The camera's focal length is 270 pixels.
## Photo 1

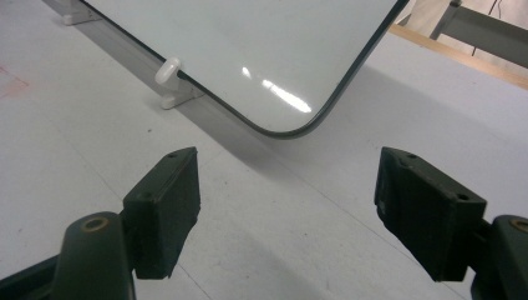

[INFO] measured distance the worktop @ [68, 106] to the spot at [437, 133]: 310 millimetres.
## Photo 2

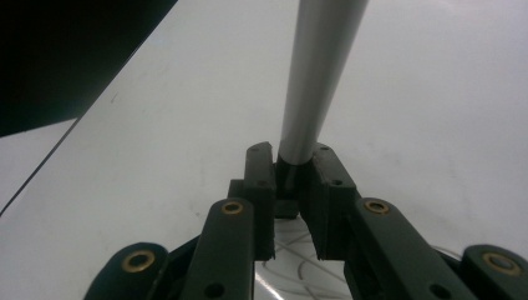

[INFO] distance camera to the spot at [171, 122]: 170 millimetres.
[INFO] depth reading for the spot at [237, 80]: 163 millimetres.
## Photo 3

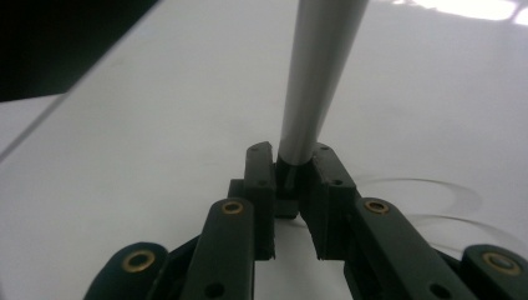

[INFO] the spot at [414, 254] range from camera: 54 millimetres.
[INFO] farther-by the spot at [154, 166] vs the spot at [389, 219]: 85 millimetres.
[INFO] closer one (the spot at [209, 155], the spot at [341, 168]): The spot at [341, 168].
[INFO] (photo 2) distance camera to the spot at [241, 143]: 143 millimetres.
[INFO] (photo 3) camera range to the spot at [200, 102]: 162 millimetres.
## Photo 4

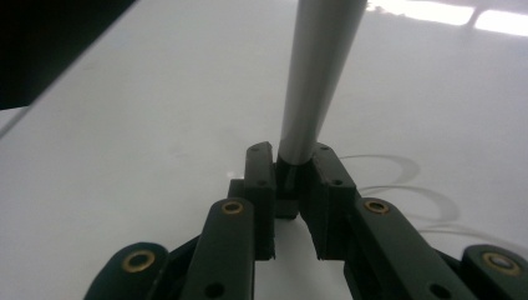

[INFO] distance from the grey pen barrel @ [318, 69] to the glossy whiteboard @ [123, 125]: 149 millimetres.
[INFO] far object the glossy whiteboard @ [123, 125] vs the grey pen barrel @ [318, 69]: The glossy whiteboard.
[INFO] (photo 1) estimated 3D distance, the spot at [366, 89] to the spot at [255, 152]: 148 millimetres.
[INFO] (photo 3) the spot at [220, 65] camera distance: 171 millimetres.
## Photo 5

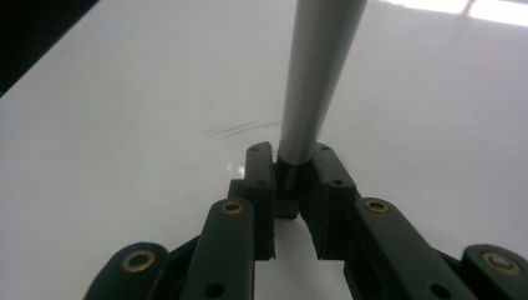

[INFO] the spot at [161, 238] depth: 128 millimetres.
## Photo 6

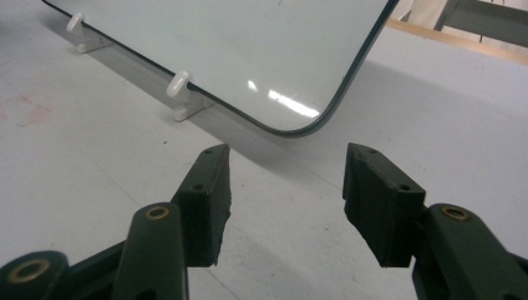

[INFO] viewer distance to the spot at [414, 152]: 211 millimetres.
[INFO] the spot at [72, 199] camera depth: 169 millimetres.
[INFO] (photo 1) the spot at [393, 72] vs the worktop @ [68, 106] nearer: The worktop @ [68, 106].
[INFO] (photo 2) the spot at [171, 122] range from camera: 169 millimetres.
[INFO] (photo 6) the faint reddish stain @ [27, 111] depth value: 225 millimetres.
